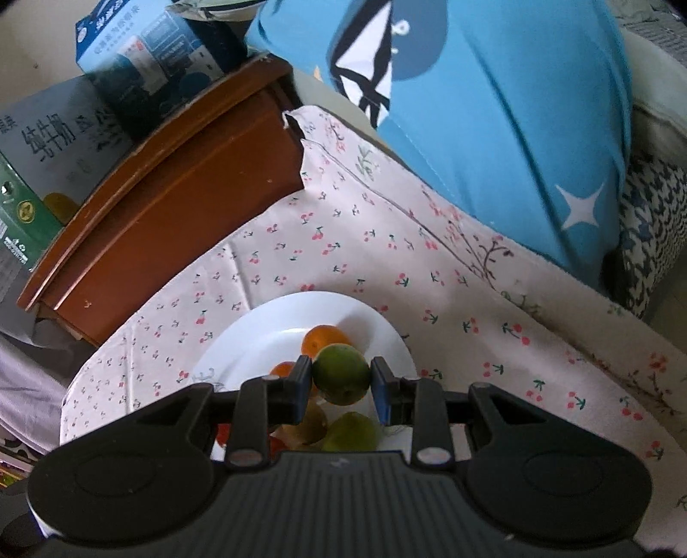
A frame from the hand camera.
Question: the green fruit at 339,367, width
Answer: 23 millimeters

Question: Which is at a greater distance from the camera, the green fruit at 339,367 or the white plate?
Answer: the white plate

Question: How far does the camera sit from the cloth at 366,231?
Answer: 285 millimeters

